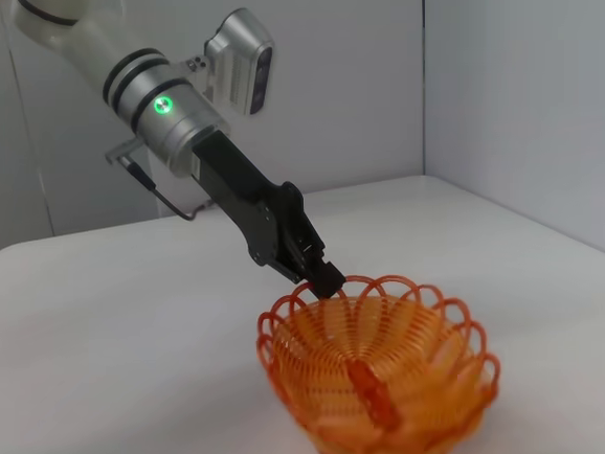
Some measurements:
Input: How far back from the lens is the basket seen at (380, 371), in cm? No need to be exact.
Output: 44 centimetres.
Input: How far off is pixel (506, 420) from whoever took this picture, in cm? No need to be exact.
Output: 40 centimetres.
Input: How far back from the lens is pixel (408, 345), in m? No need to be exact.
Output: 0.45 metres.
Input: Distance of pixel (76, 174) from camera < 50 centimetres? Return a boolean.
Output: False
